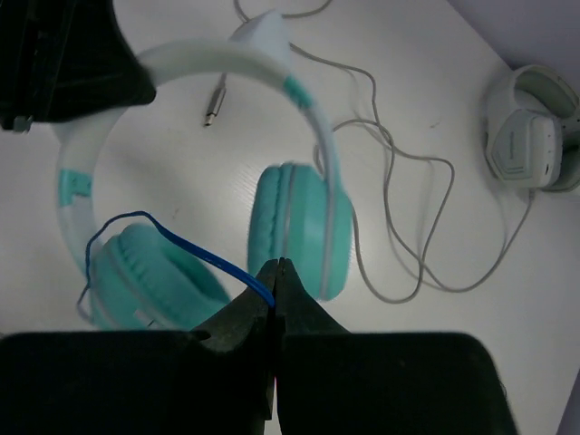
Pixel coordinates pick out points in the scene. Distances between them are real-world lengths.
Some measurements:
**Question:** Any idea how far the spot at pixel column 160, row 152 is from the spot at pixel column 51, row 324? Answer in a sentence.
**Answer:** I get 20.7 cm.

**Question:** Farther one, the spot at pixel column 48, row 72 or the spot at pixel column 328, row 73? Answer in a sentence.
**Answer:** The spot at pixel column 328, row 73 is the more distant one.

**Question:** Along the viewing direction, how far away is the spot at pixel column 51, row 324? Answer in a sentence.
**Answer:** The spot at pixel column 51, row 324 sits about 35.1 cm away.

